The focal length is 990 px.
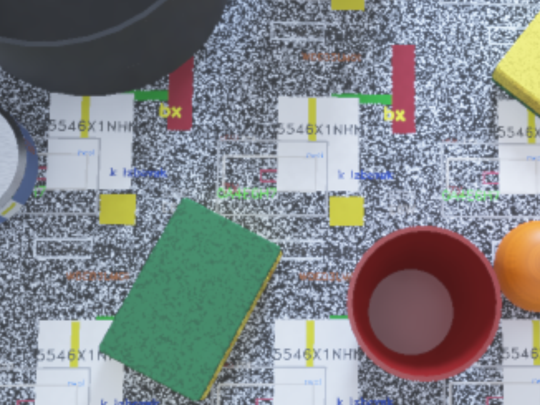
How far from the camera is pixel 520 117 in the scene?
673 mm

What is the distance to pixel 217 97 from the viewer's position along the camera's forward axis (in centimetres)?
68.7

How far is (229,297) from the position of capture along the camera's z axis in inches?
24.97

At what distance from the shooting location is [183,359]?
630mm

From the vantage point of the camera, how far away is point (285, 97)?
2.247 feet

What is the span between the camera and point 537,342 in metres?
0.65

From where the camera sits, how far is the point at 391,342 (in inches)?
25.55

